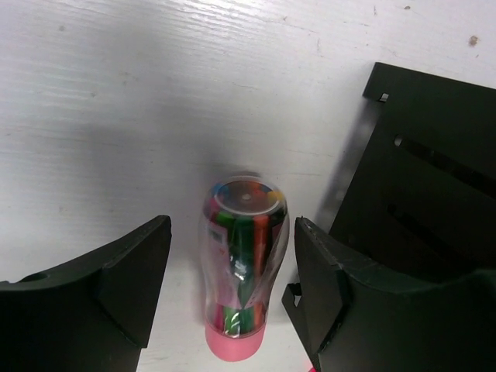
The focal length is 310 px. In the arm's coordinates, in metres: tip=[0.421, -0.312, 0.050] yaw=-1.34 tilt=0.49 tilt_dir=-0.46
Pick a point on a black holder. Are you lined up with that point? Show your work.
Black holder: pixel (434, 178)
Where the gripper would land: (231, 223)
Error right in the image ≈ 0.083 m
Error up in the image ≈ 0.027 m
Image right, in the arm's axes = (cos(yaw), sin(yaw)) = (cos(-1.34), sin(-1.34)) = (0.229, -0.973)
Image up, in the arm's axes = (-sin(yaw), cos(yaw)) = (0.973, 0.229)
Move = error right · image right + error up · image up = 0.083 · (0.229, -0.973) + 0.027 · (0.973, 0.229) = (0.045, -0.075) m
New position = tip + move = (0.421, -0.312) + (0.045, -0.075) = (0.466, -0.387) m
Length of the move = √(0.045² + (-0.075)²) = 0.087 m
Lined up (within 0.02 m)? 0.087 ≥ 0.02, so no
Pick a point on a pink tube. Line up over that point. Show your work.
Pink tube: pixel (242, 264)
Where the gripper would land: (231, 223)
Error right in the image ≈ 0.003 m
Error up in the image ≈ -0.021 m
Image right, in the arm's axes = (cos(yaw), sin(yaw)) = (cos(-1.34), sin(-1.34)) = (0.229, -0.973)
Image up, in the arm's axes = (-sin(yaw), cos(yaw)) = (0.973, 0.229)
Move = error right · image right + error up · image up = 0.003 · (0.229, -0.973) + (-0.021) · (0.973, 0.229) = (-0.020, -0.008) m
New position = tip + move = (0.421, -0.312) + (-0.020, -0.008) = (0.401, -0.320) m
Length of the move = √((-0.020)² + (-0.008)²) = 0.022 m
Lined up before the move (within 0.02 m)? 0.022 ≥ 0.02, so no
